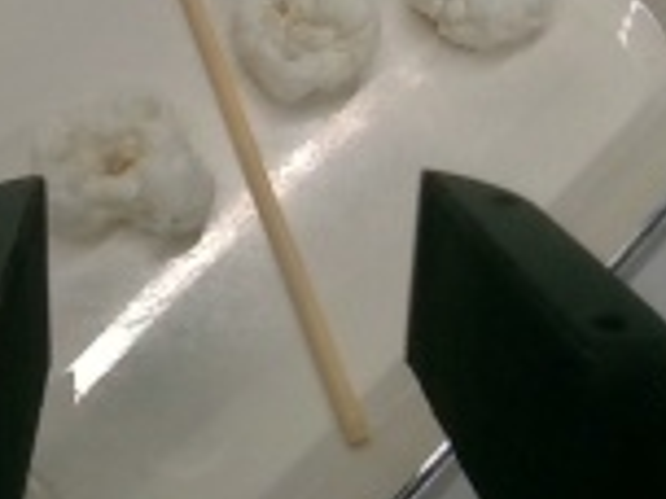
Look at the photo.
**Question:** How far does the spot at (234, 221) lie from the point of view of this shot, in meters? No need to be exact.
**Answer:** I'd estimate 0.15 m.

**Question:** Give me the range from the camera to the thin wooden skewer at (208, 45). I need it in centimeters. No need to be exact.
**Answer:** It's roughly 16 cm from the lens.

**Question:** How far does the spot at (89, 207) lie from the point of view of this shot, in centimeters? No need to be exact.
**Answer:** Approximately 14 cm.

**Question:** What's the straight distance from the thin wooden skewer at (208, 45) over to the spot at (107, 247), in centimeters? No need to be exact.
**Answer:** Best guess: 4 cm.

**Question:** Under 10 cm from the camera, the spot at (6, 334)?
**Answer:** Yep

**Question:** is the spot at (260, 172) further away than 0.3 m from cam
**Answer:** Nope

